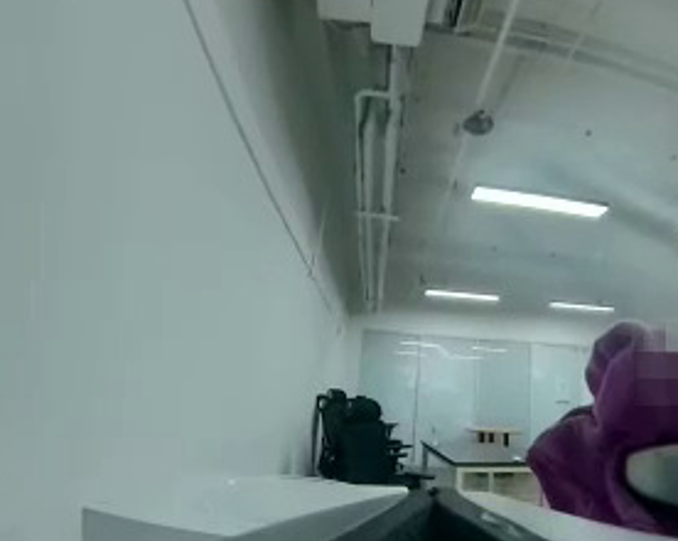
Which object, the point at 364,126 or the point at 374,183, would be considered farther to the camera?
the point at 374,183

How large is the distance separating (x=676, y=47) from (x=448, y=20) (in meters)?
1.619

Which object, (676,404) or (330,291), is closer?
(676,404)

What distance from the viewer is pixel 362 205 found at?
311.4 cm

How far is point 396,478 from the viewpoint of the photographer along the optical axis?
2558 millimetres

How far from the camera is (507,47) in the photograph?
208.6cm

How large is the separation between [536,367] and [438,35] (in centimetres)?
492.7

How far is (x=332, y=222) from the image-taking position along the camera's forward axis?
3.897m

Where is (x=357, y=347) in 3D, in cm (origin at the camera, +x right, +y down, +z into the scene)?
(27.1, 122.0, 579.7)

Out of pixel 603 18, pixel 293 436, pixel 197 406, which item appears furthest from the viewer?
pixel 293 436

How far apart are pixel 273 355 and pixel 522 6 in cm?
260.8

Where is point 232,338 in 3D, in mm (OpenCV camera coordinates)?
(-469, 286, 1613)

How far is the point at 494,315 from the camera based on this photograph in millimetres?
5562

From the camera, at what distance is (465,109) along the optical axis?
9.881 feet

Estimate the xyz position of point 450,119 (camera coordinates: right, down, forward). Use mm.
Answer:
(959, -1388, 3159)

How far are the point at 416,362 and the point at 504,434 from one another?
1.800m

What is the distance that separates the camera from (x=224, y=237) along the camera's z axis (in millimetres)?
1490

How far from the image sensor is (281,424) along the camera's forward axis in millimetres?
2447

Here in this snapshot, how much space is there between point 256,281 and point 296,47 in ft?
4.467

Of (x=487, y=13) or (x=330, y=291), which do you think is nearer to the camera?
(x=487, y=13)

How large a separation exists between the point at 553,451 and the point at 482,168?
3932 millimetres

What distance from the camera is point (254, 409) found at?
1887 millimetres

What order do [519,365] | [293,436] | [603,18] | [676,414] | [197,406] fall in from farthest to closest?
[519,365], [293,436], [603,18], [197,406], [676,414]
